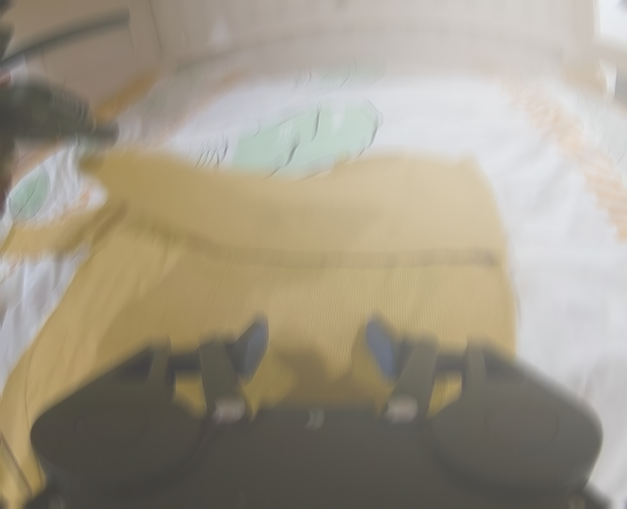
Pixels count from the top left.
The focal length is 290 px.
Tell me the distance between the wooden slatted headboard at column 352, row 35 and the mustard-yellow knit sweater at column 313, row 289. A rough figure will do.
109 cm
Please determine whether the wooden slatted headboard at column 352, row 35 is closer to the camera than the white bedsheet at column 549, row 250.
Nope
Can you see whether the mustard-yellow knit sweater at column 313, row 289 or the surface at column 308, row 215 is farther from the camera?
The surface at column 308, row 215
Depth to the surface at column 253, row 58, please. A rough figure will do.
95 cm
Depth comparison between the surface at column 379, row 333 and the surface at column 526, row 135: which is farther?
The surface at column 526, row 135
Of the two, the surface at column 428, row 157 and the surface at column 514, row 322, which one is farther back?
The surface at column 428, row 157
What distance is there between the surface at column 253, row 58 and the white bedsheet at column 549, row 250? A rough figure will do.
119 cm
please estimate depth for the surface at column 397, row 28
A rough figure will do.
80 cm
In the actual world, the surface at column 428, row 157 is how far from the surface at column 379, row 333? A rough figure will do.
22 cm
